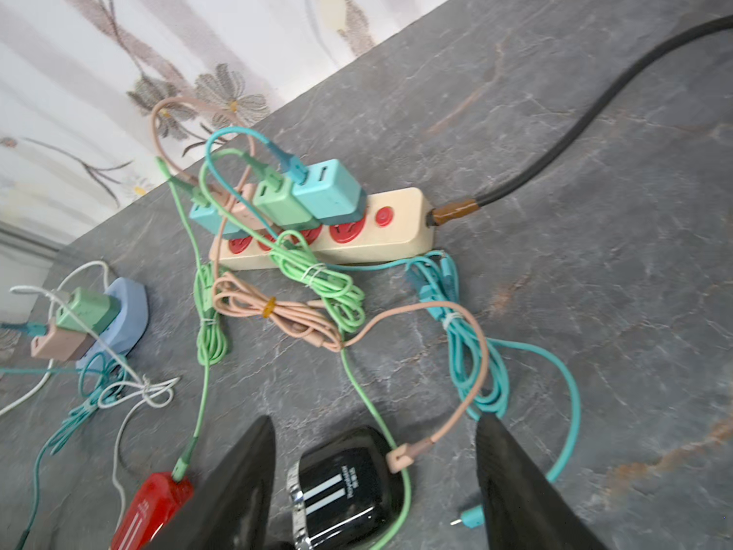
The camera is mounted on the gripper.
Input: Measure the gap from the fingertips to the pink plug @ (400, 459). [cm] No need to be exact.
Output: 12 centimeters away.
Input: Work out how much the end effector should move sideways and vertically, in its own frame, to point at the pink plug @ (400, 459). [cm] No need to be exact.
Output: It's 2 centimeters to the right and 10 centimeters down.
